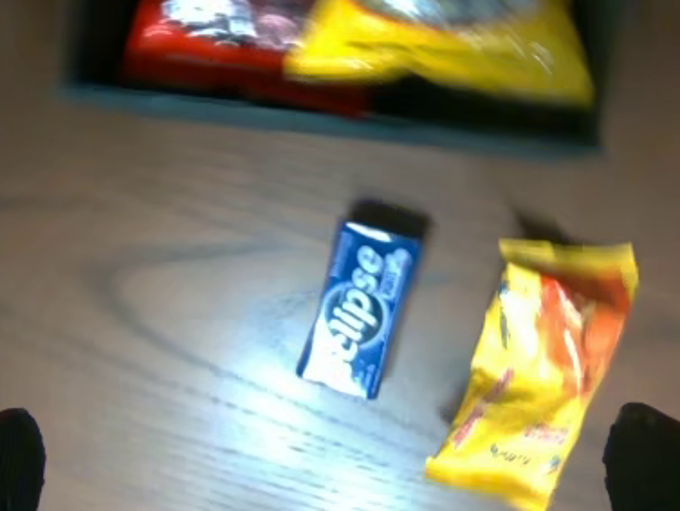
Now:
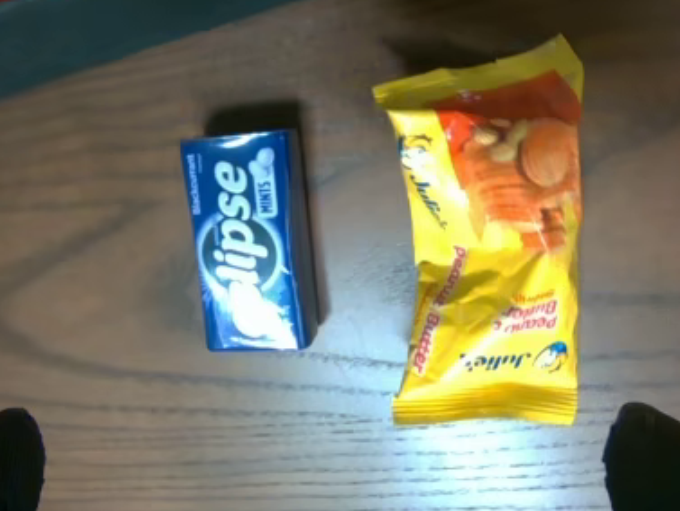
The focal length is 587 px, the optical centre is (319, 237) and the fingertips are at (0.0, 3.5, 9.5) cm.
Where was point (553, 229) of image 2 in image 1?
[588, 379]
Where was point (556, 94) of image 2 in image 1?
[616, 288]
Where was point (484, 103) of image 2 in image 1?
[570, 277]
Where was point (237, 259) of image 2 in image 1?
[350, 319]
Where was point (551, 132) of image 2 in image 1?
[608, 315]
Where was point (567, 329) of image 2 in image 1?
[567, 449]
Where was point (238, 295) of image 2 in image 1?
[340, 345]
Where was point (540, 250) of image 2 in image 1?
[574, 391]
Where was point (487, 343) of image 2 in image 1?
[514, 442]
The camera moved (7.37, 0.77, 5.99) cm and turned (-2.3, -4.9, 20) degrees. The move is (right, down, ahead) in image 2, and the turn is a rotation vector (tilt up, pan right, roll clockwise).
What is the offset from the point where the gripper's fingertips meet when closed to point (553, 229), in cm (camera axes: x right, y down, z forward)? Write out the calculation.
In image 1: (588, 379)
Lens distortion: small
Without the rotation = (588, 379) rotated by (2.3, 4.9, -20) degrees = (679, 248)
Shift in x = 679 - 553 = 126 px
Pixels from centre = 679 - 319 = 360 px
Depth = (focal length · move right - pixels from centre · move ahead) / shift = (587 · 7.37 - 360 · 5.99) / 126 = (4326.19 - 2156.4) / 126 = 2169.79 / 126 = 17.2 cm
Right of the camera = (x - centre x) · depth / focal length = (553 - 319) · 17.2 / 587 = 6.9 cm
Down from the camera = (y - centre y) · depth / focal length = (229 - 237) · 17.2 / 587 = -0.2 cm
From the fingertips = (right, down, depth) - fingertips = (6.9, -0.2, 17.2) - (0.0, 3.5, 9.5) = (6.9, -3.7, 7.7) cm
Would closing now pinch that exact spot? no
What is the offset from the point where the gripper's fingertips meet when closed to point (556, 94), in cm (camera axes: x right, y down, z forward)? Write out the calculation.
In image 1: (616, 288)
Lens distortion: small
Without the rotation = (616, 288) rotated by (2.3, 4.9, -20) degrees = (677, 148)
Shift in x = 677 - 556 = 121 px
Pixels from centre = 677 - 319 = 358 px
Depth = (focal length · move right - pixels from centre · move ahead) / shift = (587 · 7.37 - 358 · 5.99) / 121 = (4326.19 - 2144.42) / 121 = 2181.77 / 121 = 18.0 cm
Right of the camera = (x - centre x) · depth / focal length = (556 - 319) · 18.0 / 587 = 7.3 cm
Down from the camera = (y - centre y) · depth / focal length = (94 - 237) · 18.0 / 587 = -4.4 cm
From the fingertips = (right, down, depth) - fingertips = (7.3, -4.4, 18.0) - (0.0, 3.5, 9.5) = (7.3, -7.9, 8.5) cm
Would closing now pinch that exact spot? no
